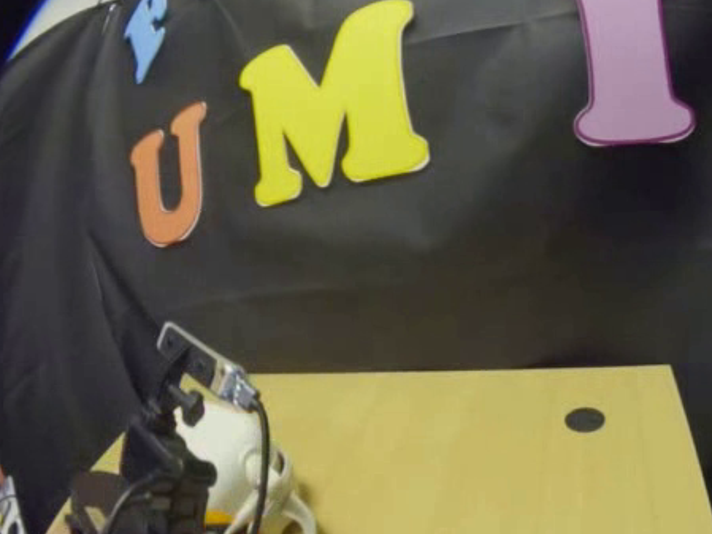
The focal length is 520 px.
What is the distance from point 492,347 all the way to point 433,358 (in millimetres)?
104

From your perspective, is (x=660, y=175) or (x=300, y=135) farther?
(x=300, y=135)

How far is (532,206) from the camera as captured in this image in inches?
28.13

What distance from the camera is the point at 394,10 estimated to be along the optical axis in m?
0.715

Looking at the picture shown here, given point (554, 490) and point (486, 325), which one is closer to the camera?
point (554, 490)

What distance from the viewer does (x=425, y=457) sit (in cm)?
66.2

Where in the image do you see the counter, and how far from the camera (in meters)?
[505, 495], 0.545 meters

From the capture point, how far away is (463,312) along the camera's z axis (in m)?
0.806

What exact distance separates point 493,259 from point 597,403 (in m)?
0.291

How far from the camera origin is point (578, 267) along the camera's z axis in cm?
71.6

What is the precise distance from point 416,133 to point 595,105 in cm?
25.6

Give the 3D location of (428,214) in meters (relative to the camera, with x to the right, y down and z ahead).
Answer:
(0.105, -0.090, 0.779)

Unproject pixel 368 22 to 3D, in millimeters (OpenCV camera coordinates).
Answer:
(-17, -432, 734)

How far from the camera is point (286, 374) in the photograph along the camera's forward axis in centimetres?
100.1

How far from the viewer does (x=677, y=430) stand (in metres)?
0.565

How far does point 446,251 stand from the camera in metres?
0.784

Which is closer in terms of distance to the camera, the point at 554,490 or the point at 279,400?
the point at 554,490

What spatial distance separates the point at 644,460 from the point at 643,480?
4.2cm
